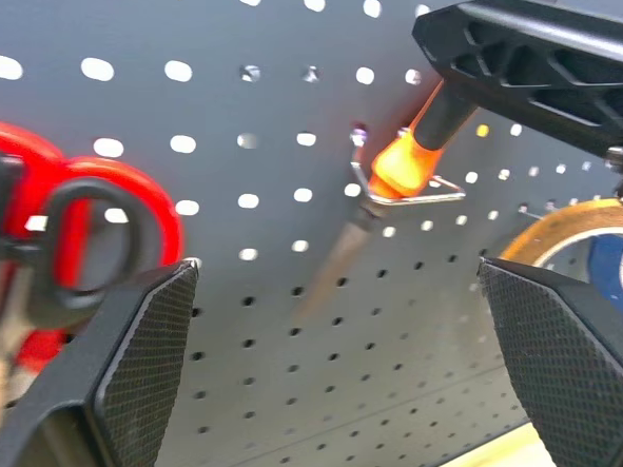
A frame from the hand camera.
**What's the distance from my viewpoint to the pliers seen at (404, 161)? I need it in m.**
Around 0.161 metres.

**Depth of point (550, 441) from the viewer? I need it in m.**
The camera is 0.076 metres from point (550, 441).

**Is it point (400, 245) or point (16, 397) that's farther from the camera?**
I'd go with point (400, 245).

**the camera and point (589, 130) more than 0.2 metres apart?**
no

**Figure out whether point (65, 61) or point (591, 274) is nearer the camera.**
Point (65, 61) is nearer.

